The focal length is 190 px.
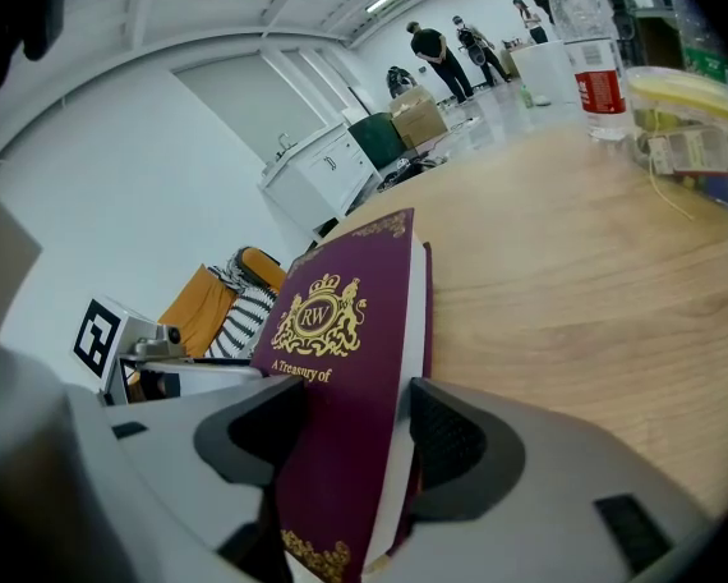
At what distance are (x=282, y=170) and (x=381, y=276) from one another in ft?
5.06

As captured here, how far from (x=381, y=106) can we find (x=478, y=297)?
199.61 inches

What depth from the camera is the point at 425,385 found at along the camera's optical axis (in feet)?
0.24

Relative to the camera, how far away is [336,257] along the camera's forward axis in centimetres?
12.9

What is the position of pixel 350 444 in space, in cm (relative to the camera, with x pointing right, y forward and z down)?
(-0.6, 7.3, 6.8)

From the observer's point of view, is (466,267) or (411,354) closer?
(411,354)

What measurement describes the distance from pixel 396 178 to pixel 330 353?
146.2cm

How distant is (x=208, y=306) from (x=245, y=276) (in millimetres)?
387

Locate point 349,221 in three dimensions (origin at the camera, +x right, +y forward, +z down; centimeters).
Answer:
(-3.2, 40.2, -15.2)

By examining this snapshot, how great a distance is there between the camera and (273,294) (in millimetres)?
825

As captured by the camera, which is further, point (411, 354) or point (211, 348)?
point (211, 348)

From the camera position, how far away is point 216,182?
114.2 cm

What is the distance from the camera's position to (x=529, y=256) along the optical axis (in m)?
0.12

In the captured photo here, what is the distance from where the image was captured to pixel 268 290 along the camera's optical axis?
2.729 ft

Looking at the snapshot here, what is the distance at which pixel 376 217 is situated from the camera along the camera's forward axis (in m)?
0.33

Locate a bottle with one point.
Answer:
(585, 53)

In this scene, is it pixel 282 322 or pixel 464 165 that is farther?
pixel 464 165

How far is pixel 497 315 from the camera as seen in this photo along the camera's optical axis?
0.12 m
